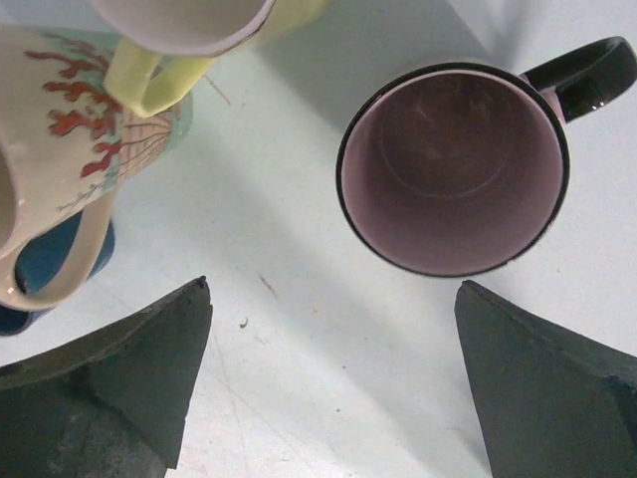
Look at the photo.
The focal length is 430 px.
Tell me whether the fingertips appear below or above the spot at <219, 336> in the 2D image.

Above.

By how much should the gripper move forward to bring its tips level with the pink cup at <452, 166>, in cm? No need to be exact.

11 centimetres.

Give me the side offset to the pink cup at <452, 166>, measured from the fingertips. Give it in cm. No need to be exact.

Right 7 centimetres.

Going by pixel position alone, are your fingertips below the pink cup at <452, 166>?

Yes.

